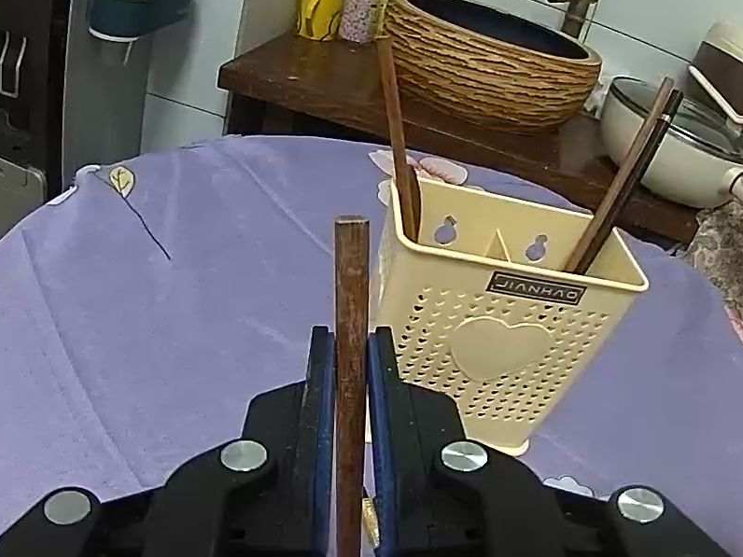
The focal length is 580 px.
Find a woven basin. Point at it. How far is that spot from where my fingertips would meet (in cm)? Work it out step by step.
Where the fingertips would meet: at (346, 346), depth ~ 13.1 cm
Woven basin: at (490, 66), depth ~ 79.9 cm
Forward = object depth - fingertip depth = 79.9 - 13.1 = 66.8 cm
Right of the fingertips ~ 20.6 cm
Down from the fingertips ~ -22.2 cm
Total distance = sqrt(forward**2 + right**2 + down**2) = sqrt(66.8**2 + 20.6**2 + (-22.2)**2) = 73.3 cm
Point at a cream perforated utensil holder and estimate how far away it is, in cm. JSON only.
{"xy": [490, 327], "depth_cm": 28.5}
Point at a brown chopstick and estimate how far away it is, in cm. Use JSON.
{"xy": [666, 100], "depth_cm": 32.0}
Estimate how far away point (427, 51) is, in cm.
84.3
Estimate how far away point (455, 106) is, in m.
0.864
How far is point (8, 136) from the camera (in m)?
0.830
